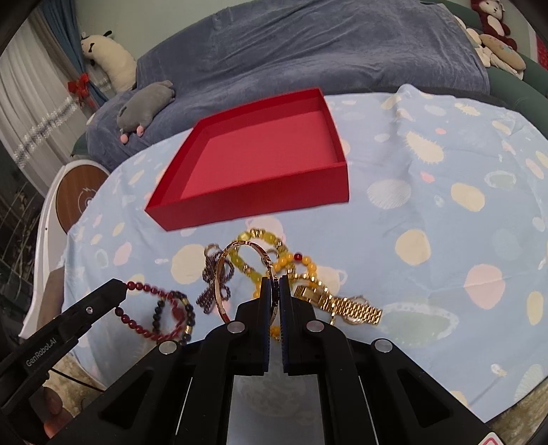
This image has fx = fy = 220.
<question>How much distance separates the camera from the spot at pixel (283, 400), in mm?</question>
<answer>Approximately 121 millimetres.</answer>
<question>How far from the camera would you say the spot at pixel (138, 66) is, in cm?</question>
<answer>Somewhere near 114.8 centimetres.</answer>
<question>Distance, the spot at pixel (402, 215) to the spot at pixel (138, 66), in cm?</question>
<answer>approx 196.3 centimetres</answer>
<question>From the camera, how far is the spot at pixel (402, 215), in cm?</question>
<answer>It's about 18.4 centimetres away.</answer>
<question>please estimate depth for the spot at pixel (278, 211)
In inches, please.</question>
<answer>About 9.2 inches.</answer>
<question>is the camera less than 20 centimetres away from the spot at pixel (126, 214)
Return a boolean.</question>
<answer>False</answer>
